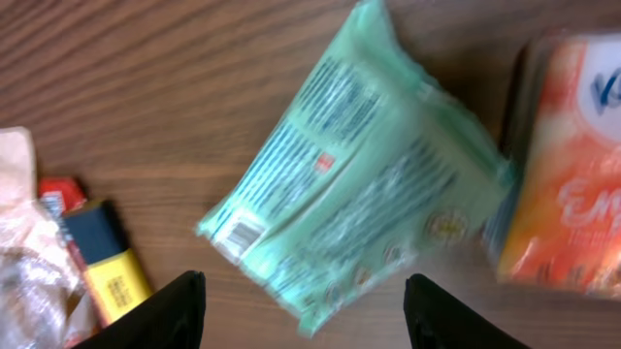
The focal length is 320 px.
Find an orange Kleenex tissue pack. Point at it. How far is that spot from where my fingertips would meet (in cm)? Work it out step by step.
Where the fingertips would meet: pixel (307, 288), depth ≈ 9.5 cm
Orange Kleenex tissue pack: pixel (553, 234), depth ≈ 9.2 cm
Ahead = object depth − fingertip depth = 9.2 − 9.5 = -0.3 cm
Right of the fingertips ≈ 7.3 cm
Down from the fingertips ≈ -1.7 cm
Distance = √(ahead² + right² + down²) = √((-0.3)² + 7.3² + (-1.7)²) = 7.5 cm
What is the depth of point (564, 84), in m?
0.08
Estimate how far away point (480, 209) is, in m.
0.10
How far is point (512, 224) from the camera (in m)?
0.10
